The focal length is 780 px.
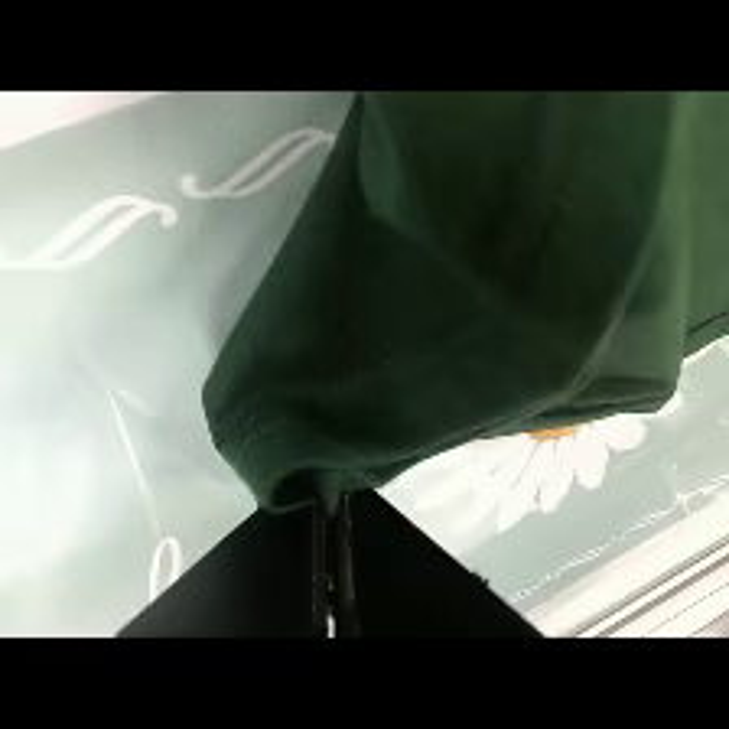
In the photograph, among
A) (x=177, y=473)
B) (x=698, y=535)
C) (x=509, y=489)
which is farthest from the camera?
(x=698, y=535)

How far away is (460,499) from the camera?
264mm

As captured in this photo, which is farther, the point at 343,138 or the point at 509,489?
the point at 509,489

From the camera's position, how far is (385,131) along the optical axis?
15.8 cm

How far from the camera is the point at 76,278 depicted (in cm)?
14.7

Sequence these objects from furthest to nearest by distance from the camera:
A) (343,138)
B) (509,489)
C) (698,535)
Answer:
1. (698,535)
2. (509,489)
3. (343,138)

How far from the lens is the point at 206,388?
0.177m

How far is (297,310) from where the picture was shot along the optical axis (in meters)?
0.169

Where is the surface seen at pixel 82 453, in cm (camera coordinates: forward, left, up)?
(17.5, 5.7, -1.7)

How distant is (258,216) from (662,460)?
22.9 centimetres

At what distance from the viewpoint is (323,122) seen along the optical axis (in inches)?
5.97

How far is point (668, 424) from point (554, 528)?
0.196 ft

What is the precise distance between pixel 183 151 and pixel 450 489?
0.154 meters

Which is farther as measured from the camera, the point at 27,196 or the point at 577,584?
the point at 577,584

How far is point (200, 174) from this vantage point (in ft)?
0.479

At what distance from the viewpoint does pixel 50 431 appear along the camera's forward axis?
167 mm

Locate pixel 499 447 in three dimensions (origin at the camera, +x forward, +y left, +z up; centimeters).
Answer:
(25.5, -5.2, -2.3)

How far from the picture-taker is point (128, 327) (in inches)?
6.28

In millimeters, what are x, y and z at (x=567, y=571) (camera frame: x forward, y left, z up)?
(344, -101, -86)

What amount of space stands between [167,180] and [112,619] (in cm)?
13.0

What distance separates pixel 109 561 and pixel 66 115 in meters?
0.117

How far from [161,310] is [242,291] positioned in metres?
0.018

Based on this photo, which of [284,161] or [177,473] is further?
[177,473]
